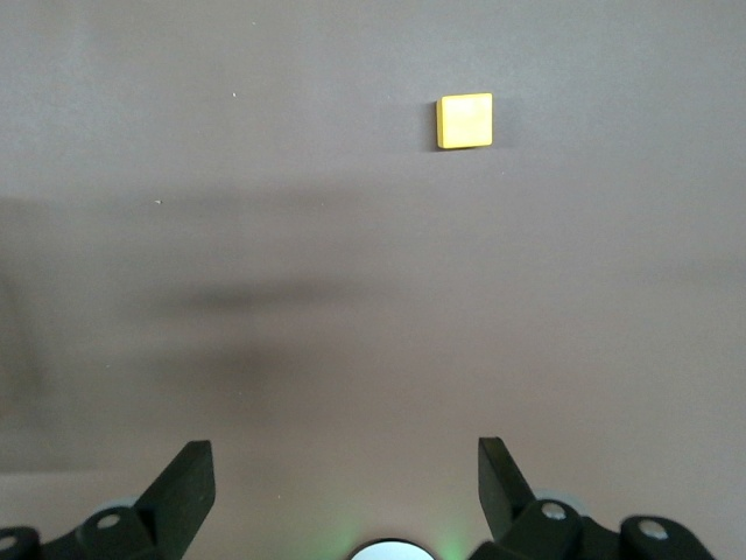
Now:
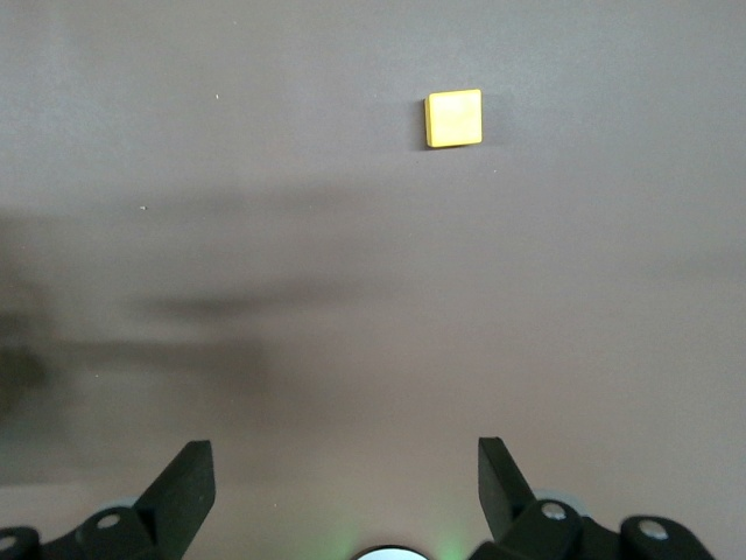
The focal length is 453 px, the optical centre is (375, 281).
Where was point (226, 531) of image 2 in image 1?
[230, 522]
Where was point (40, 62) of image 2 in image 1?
[62, 58]
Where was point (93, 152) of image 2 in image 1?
[111, 146]
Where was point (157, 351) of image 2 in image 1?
[168, 343]
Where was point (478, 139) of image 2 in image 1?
[488, 141]
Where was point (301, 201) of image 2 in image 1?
[313, 198]
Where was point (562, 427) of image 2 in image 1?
[563, 426]
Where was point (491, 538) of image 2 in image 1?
on the gripper
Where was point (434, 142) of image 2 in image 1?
[445, 144]
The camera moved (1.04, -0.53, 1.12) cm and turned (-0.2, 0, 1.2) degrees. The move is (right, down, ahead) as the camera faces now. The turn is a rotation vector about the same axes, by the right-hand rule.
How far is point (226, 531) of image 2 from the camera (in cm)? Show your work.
Same point in image 1: (230, 522)
Lens distortion: small
Corrected for the turn = (230, 522) rotated by (0.2, 0, -1.2) degrees = (235, 523)
Parallax in x = 235 - 226 = 9 px, too small to triangulate
Estimated depth ≈ 65.8 cm
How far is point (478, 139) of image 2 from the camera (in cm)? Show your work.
Same point in image 1: (488, 141)
Lens distortion: small
Corrected for the turn = (488, 141) rotated by (0.2, 0, -1.2) degrees = (485, 137)
Parallax in x = 485 - 478 = 7 px, too small to triangulate
Estimated depth ≈ 45.6 cm
